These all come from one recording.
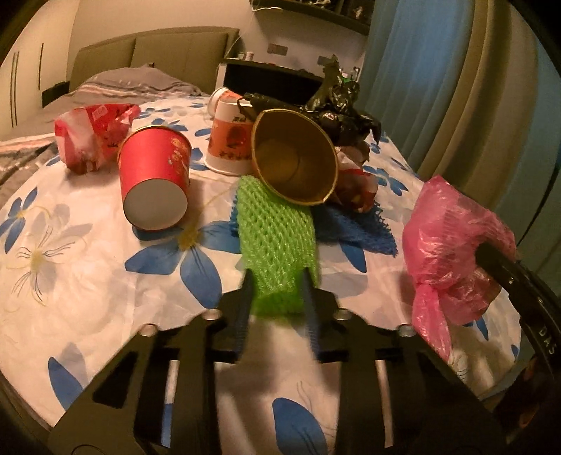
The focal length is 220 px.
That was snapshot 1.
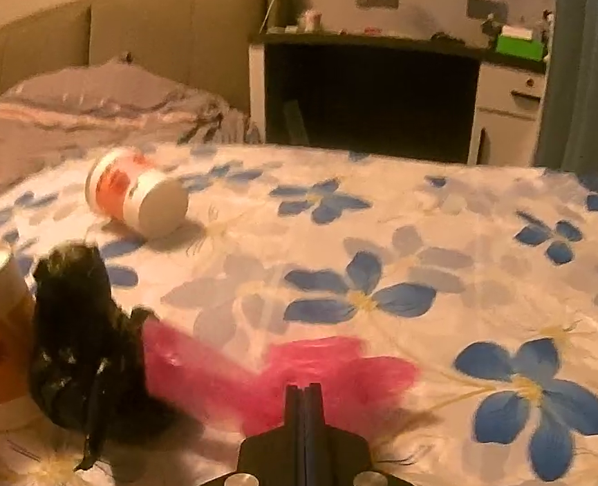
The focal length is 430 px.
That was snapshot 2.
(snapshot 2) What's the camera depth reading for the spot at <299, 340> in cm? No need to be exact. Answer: approximately 24 cm
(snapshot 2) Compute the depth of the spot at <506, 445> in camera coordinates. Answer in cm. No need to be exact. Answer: approximately 17 cm
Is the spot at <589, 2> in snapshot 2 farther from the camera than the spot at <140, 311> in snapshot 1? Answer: yes
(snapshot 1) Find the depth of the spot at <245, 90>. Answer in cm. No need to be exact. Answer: approximately 142 cm
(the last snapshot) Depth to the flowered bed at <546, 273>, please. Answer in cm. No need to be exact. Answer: approximately 31 cm
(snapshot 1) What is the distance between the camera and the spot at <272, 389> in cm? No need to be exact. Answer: approximately 9 cm
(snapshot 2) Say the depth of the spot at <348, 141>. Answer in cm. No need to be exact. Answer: approximately 159 cm
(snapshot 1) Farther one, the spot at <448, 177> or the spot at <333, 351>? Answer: the spot at <448, 177>
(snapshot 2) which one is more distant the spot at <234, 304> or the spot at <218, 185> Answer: the spot at <218, 185>
